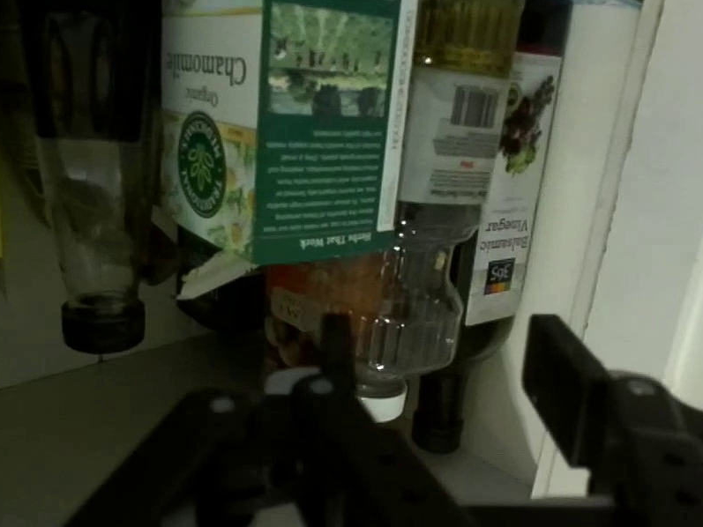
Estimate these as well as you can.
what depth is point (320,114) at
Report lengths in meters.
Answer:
About 0.233 meters from the camera.
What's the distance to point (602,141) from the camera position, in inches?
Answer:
It's 13.9 inches away.
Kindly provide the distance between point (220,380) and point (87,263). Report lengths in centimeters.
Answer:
It's about 22.2 centimeters.
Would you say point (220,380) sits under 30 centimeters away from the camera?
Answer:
No
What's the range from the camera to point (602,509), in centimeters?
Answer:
9.6 centimeters or so.
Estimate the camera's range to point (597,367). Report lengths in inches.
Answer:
Roughly 5.4 inches from the viewpoint.
